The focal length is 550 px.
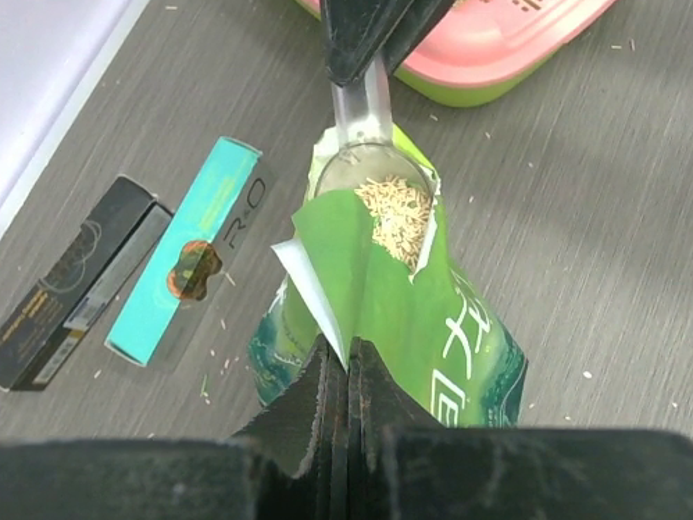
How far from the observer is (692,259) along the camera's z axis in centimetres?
40.5

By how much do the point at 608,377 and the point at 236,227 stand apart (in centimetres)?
30.8

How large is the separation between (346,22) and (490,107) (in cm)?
26.3

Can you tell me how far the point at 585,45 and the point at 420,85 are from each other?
0.513 feet

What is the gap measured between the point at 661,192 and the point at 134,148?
457 mm

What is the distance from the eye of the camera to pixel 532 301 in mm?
415

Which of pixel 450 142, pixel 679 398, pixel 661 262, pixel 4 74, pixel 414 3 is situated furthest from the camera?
pixel 4 74

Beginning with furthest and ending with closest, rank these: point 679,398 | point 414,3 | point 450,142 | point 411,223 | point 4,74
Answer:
1. point 4,74
2. point 450,142
3. point 679,398
4. point 414,3
5. point 411,223

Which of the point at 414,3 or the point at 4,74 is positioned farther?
the point at 4,74

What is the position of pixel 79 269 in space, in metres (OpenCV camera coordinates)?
(-0.210, 0.007, 0.432)

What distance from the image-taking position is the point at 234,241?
0.451 metres

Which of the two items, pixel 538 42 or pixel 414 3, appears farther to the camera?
pixel 538 42

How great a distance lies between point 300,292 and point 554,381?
0.312 meters

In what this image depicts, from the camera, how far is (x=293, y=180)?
478 mm

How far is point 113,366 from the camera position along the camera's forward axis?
0.454 metres

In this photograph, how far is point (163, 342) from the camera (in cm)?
41.2

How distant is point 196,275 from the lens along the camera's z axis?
1.389 feet

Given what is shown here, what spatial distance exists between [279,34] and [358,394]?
1.613 ft

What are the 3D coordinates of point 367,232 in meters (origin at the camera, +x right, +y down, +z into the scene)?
(0.007, -0.008, 0.172)

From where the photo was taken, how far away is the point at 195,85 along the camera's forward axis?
0.522m

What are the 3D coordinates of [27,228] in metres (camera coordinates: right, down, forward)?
(-0.294, -0.029, 0.506)

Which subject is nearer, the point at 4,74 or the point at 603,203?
the point at 603,203

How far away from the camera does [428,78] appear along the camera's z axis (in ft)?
1.293
